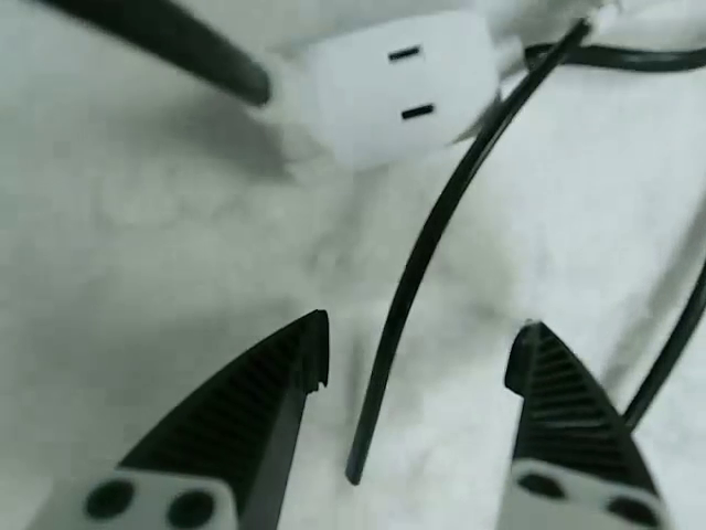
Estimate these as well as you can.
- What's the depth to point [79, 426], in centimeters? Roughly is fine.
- 15cm
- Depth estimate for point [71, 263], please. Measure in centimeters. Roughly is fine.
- 15cm
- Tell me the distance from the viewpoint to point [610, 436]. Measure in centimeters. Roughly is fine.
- 9cm
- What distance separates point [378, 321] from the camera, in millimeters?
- 143mm
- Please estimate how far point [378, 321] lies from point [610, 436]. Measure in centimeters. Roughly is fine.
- 7cm
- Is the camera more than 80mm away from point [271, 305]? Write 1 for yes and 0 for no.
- 1
